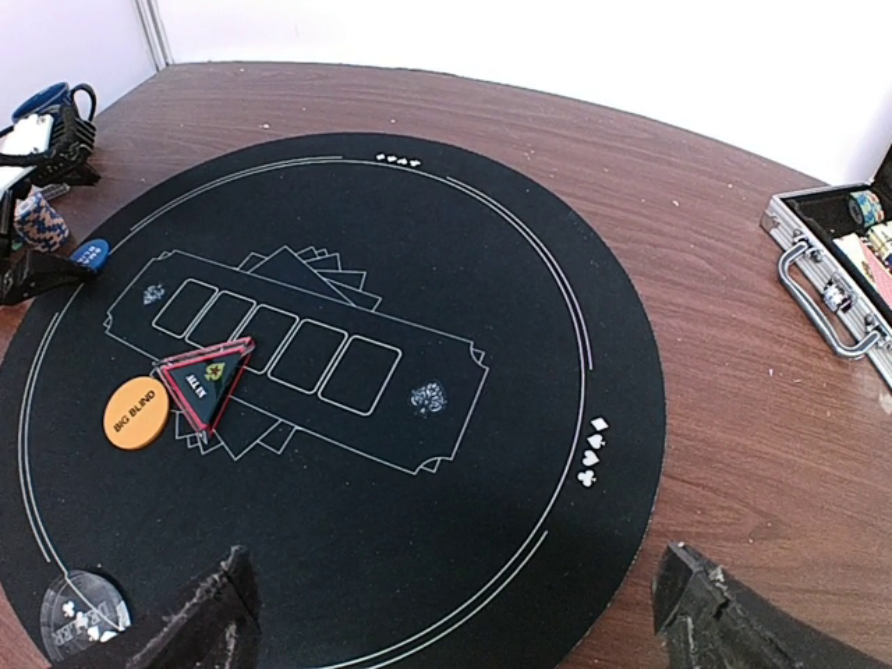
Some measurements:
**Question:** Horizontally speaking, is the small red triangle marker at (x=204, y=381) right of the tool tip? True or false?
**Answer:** False

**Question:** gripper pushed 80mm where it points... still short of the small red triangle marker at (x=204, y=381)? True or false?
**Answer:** True

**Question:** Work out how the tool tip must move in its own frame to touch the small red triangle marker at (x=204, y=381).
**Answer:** Left by 150mm, down by 42mm, forward by 158mm

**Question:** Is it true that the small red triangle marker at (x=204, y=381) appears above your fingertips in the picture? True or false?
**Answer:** True

